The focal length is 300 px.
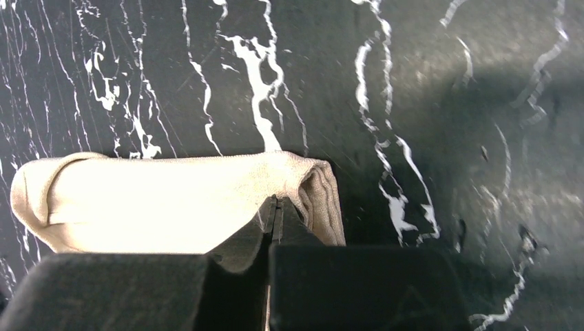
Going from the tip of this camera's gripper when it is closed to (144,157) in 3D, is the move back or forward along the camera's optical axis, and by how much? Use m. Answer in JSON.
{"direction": "forward", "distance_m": 0.055}

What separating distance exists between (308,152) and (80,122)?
0.199m

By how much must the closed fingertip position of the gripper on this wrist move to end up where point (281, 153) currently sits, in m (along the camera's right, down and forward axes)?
(0.002, -0.025, -0.002)

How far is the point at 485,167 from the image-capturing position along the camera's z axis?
0.110 metres

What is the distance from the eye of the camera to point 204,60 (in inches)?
6.39

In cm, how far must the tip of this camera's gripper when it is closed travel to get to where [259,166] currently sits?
2.1

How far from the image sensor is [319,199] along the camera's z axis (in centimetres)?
14.1

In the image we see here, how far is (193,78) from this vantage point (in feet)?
0.553

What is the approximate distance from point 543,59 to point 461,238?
0.226 feet

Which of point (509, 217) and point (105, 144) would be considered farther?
point (105, 144)

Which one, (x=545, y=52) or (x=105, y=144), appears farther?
(x=105, y=144)

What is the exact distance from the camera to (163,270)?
3.2 cm

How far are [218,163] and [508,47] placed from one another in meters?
0.135

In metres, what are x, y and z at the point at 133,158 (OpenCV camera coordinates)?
(-0.112, -0.007, 0.210)

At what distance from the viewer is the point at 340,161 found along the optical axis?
0.137 metres

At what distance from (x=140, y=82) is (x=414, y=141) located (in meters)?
0.168

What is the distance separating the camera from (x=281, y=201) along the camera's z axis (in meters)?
0.135

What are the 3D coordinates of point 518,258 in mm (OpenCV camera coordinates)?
(85, 34, 111)

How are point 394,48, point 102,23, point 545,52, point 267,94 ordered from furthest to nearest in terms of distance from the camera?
point 102,23
point 267,94
point 394,48
point 545,52

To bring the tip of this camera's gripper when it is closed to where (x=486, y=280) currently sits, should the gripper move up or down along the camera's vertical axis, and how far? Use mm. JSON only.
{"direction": "down", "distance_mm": 27}

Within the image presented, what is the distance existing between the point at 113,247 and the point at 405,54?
233 mm

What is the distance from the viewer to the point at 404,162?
124mm

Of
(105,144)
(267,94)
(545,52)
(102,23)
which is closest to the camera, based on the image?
(545,52)

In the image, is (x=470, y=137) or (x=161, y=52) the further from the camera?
(x=161, y=52)

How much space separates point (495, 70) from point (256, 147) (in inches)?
4.24

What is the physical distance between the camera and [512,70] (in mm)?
101

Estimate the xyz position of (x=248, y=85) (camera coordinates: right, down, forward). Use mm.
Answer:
(-23, -42, 152)
